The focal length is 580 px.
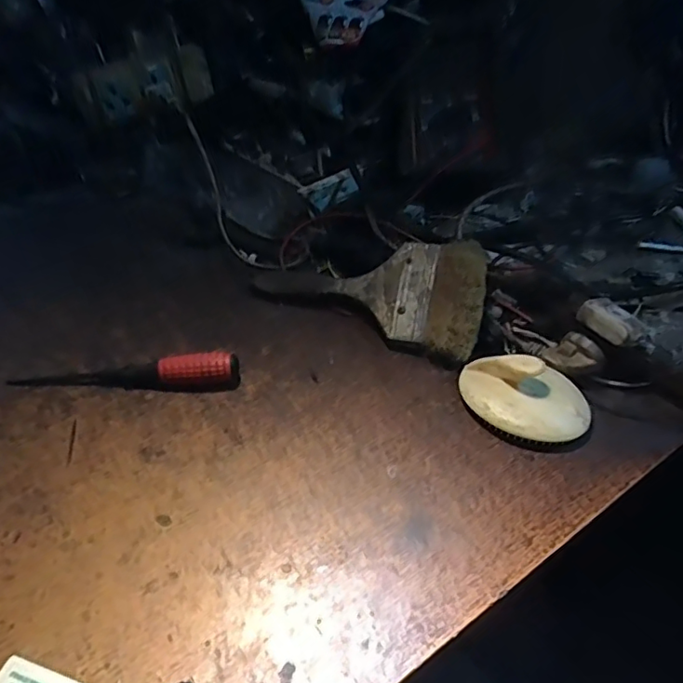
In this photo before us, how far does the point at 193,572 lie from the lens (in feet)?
1.094

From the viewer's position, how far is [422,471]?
1.286 ft

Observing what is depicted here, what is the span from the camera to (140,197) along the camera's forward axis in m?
0.650

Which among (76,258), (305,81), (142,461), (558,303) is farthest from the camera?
(305,81)

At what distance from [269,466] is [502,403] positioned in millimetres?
171

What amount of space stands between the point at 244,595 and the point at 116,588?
0.071m

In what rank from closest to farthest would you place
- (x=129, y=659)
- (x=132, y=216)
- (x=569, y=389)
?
(x=129, y=659) < (x=569, y=389) < (x=132, y=216)

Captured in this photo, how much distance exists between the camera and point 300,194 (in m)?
0.608

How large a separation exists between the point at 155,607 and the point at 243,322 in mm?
243

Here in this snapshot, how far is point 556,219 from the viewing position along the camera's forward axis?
1.940ft

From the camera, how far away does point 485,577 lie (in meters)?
0.337

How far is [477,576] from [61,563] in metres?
0.239

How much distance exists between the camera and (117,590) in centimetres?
32.5

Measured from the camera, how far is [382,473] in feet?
1.275

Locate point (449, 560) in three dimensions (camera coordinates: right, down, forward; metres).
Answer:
(0.064, 0.128, 0.342)

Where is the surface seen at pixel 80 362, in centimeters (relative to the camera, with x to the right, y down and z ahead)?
(-20.4, 1.6, 45.7)

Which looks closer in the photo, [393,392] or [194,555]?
[194,555]

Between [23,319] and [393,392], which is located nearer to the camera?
[393,392]

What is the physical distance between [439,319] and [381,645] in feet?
0.796

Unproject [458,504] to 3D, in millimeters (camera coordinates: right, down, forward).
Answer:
(75, 104, 373)

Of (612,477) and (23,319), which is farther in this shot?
(23,319)

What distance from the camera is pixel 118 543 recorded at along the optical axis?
0.345 meters

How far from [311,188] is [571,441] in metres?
0.365
